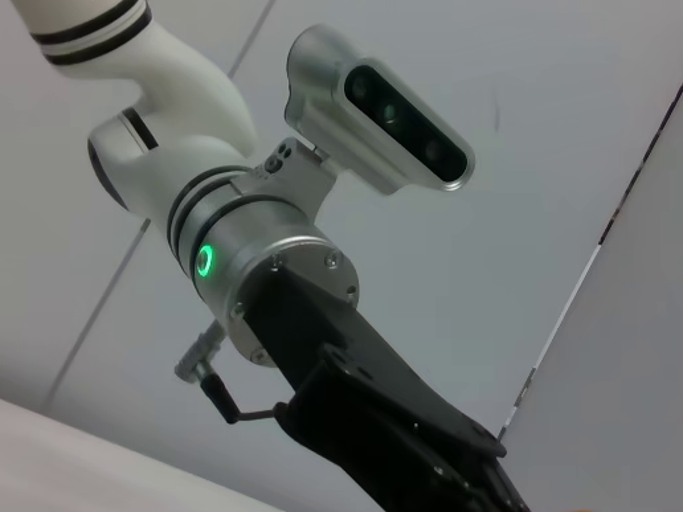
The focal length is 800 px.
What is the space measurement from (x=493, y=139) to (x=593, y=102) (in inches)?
4.98

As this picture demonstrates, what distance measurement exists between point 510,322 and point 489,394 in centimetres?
8.6

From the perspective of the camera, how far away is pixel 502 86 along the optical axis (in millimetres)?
842

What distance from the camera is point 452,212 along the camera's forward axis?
853 mm

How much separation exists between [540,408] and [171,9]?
1.845 feet

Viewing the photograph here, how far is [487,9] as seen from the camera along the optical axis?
2.704 ft

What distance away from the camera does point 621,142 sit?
891 millimetres

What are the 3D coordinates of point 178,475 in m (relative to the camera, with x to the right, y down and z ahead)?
(-0.157, 0.211, 0.789)

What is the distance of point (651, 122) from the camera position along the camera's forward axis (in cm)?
89.6

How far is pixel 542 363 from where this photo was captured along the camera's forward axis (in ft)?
2.99

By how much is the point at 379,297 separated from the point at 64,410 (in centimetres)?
32.6

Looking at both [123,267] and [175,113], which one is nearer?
[175,113]

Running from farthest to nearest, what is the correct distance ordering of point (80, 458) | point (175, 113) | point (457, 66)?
point (457, 66) → point (80, 458) → point (175, 113)

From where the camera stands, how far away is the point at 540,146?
0.87 meters

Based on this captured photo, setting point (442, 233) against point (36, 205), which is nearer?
point (36, 205)

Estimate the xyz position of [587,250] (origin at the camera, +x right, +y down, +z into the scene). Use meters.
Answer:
(0.280, -0.006, 0.904)

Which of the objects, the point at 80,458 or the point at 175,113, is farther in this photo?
the point at 80,458

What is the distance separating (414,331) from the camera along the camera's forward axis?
0.87m

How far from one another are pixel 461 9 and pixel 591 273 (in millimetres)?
329

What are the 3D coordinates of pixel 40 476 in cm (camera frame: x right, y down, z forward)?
(-23.2, 17.0, 64.0)

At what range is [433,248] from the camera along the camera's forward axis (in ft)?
2.80

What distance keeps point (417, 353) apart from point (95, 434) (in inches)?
13.17

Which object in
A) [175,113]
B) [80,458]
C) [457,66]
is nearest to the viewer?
[175,113]
